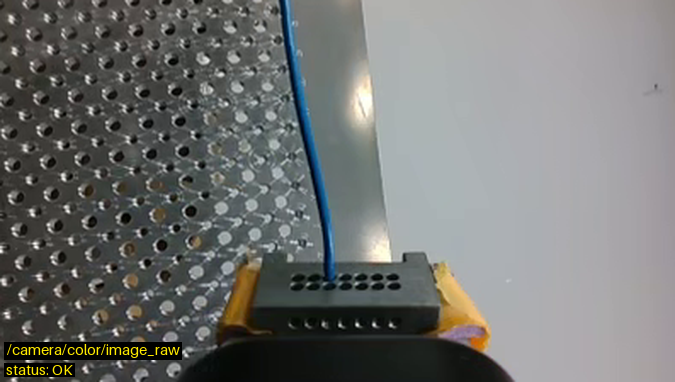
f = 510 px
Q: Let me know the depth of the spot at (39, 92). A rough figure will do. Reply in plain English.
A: Along the camera's viewing axis, the spot at (39, 92) is 319 millimetres out.
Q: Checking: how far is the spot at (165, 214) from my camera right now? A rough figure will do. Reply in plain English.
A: The distance from the camera to the spot at (165, 214) is 329 millimetres.
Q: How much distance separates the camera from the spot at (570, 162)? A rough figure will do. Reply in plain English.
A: The estimated depth of the spot at (570, 162) from the camera is 1009 millimetres.
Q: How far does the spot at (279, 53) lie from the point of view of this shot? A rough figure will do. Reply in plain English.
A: Looking through the camera, the spot at (279, 53) is about 351 millimetres away.
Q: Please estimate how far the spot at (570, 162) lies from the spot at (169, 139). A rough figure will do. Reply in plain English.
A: distance from the spot at (570, 162) to the spot at (169, 139) is roughly 881 millimetres
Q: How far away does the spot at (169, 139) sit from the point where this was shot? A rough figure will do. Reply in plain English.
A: Relative to the camera, the spot at (169, 139) sits at a depth of 333 millimetres.
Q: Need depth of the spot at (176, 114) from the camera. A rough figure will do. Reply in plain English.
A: The camera is separated from the spot at (176, 114) by 335 millimetres.
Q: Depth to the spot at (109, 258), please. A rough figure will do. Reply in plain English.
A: The distance from the camera to the spot at (109, 258) is 320 millimetres.
